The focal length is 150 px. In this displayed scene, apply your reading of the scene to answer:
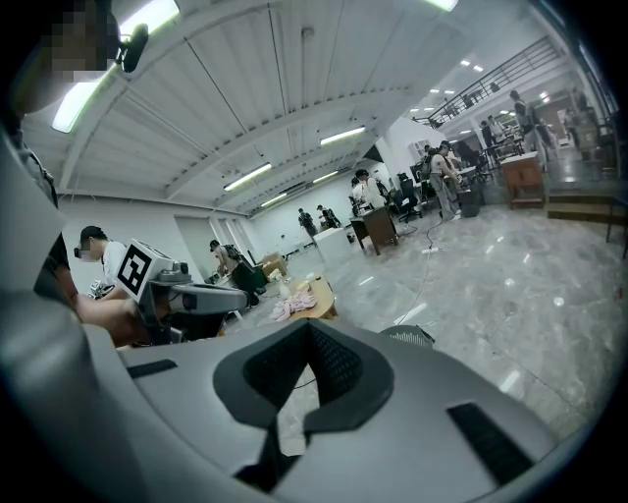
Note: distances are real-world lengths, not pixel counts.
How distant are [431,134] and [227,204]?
23.940ft

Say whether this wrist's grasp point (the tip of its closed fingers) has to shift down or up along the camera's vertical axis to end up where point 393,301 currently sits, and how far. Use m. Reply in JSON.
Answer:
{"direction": "down", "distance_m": 0.478}

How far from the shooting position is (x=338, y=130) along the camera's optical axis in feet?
10.341

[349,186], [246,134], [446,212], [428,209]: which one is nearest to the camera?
[246,134]

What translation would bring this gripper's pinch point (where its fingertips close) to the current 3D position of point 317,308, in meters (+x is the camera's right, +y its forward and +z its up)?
(0.049, 0.946, -0.398)

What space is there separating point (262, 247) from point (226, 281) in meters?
2.380

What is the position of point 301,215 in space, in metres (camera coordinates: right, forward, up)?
(-0.317, 4.679, 1.026)

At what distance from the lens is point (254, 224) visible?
4.852m

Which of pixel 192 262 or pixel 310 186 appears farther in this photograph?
pixel 310 186

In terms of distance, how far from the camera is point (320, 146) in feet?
12.287

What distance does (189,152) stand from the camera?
5.740 feet

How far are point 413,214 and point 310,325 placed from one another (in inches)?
176.00

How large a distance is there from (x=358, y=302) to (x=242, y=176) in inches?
126.29

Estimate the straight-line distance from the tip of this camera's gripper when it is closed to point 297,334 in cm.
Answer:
1.6

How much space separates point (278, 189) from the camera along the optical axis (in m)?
4.671

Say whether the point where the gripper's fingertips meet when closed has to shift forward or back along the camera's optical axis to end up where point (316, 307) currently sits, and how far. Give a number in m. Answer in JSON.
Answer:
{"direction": "forward", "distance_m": 0.968}

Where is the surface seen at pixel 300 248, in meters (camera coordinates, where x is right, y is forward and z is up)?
(-0.367, 4.967, -0.007)

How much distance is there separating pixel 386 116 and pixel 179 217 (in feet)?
18.701

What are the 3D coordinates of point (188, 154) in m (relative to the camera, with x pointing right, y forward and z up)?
(-1.989, 1.771, 1.509)

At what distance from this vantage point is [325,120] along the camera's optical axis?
2.601 metres

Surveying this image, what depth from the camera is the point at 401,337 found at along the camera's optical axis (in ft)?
2.408

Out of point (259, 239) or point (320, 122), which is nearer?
point (320, 122)

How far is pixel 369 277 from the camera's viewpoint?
1992 millimetres

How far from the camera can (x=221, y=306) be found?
18.1 centimetres

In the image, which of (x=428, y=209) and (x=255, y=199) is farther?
(x=255, y=199)

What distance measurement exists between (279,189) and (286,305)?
4.368m

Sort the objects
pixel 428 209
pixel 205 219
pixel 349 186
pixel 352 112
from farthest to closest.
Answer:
pixel 349 186 → pixel 205 219 → pixel 428 209 → pixel 352 112
